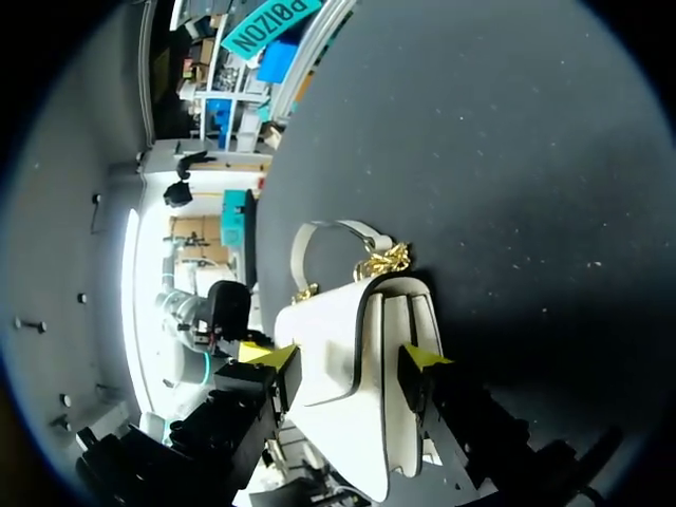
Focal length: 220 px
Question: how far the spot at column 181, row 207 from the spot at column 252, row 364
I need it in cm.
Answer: roughly 358.9 cm

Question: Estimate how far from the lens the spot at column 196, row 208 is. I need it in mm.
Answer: Maybe 2720 mm.

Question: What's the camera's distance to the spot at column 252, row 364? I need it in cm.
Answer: 7.7 cm or so.

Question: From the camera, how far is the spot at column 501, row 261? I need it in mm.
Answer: 86 mm from the camera.

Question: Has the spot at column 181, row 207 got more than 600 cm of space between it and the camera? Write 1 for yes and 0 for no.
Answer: 0

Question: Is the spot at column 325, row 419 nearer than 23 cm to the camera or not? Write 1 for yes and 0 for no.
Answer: 1

